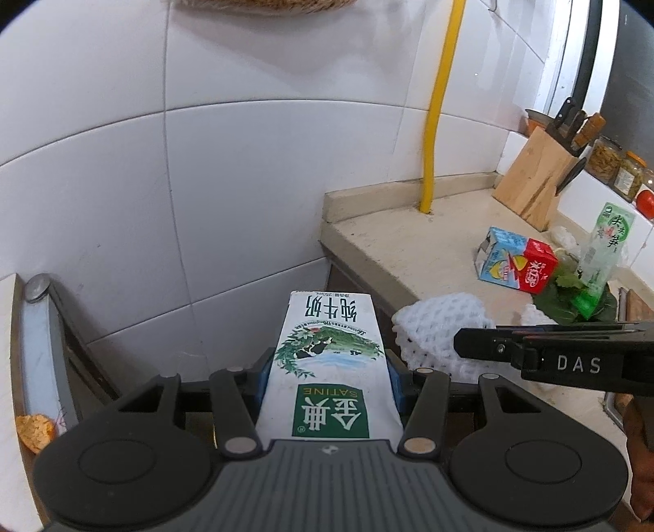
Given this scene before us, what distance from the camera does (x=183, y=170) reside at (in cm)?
26.2

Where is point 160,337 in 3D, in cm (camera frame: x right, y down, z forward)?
(-22.9, 7.1, 36.5)

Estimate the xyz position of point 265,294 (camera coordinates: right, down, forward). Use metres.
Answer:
(-0.094, 0.015, 0.449)

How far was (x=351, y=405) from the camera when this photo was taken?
0.10 metres

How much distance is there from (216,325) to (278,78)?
0.34 m

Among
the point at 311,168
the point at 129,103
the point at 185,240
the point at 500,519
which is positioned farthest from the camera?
the point at 311,168

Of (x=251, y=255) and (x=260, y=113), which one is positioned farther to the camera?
(x=251, y=255)

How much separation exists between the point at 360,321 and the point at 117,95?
26.4 centimetres

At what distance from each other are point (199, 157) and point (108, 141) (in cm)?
9.6

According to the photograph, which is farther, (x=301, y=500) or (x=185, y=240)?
(x=185, y=240)

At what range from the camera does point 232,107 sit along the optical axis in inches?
9.82

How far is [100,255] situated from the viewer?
251mm

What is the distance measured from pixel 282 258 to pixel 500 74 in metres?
0.58

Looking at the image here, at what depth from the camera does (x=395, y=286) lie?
0.35 metres

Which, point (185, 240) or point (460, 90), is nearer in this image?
point (185, 240)

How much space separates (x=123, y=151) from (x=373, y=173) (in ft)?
1.11

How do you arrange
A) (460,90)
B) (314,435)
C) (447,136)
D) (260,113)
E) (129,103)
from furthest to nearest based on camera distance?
(447,136)
(460,90)
(260,113)
(129,103)
(314,435)

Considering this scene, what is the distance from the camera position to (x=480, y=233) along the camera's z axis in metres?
0.47

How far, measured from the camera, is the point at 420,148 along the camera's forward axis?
0.45 m

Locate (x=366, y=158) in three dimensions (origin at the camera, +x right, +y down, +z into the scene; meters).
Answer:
(0.054, -0.178, 0.400)

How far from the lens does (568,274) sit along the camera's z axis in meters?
0.36

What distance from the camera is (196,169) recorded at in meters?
0.27

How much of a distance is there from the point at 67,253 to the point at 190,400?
265 millimetres
